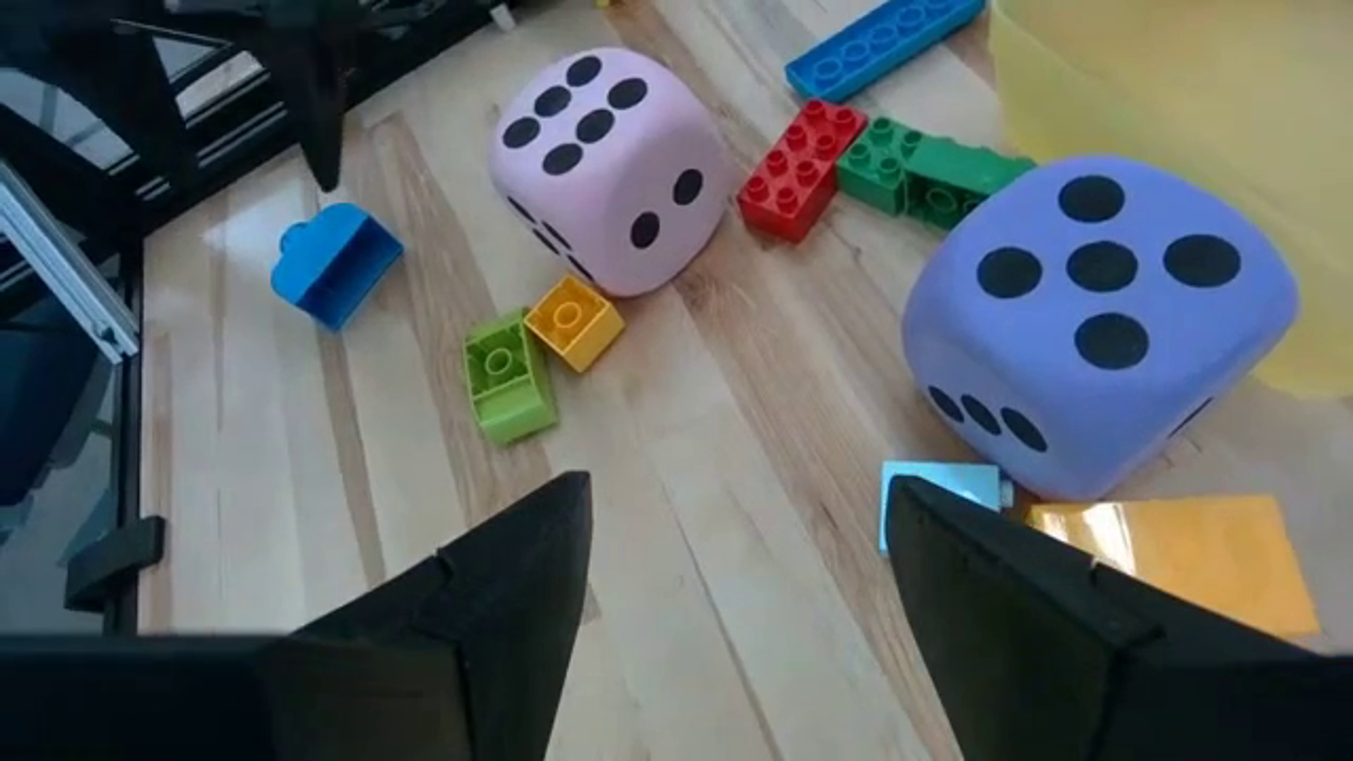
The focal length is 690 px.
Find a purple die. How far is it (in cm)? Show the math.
Pixel: (1102, 305)
Edge pixels: (987, 201), (1189, 418)
Size in the image = √((1189 − 987)² + (418 − 201)²) = 296 px
Actual size ≈ 8.1 cm
Distance = focal length × actual size / size in the image = 690 × 8.1 / 296 = 18.9 cm
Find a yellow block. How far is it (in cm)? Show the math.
Pixel: (576, 320)
Edge pixels: (545, 294), (605, 348)
Size in the image = √((605 − 545)² + (348 − 294)²) = 81 px
Actual size ≈ 3.9 cm
Distance = focal length × actual size / size in the image = 690 × 3.9 / 81 = 33.2 cm
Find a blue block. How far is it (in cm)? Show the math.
Pixel: (341, 250)
Edge pixels: (294, 303), (366, 214)
Size in the image = √((366 − 294)² + (303 − 214)²) = 114 px
Actual size ≈ 6.1 cm
Distance = focal length × actual size / size in the image = 690 × 6.1 / 114 = 36.9 cm
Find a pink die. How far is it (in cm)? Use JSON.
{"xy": [607, 159], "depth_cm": 26.8}
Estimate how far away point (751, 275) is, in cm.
31.8
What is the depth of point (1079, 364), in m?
0.179
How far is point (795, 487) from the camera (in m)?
0.270
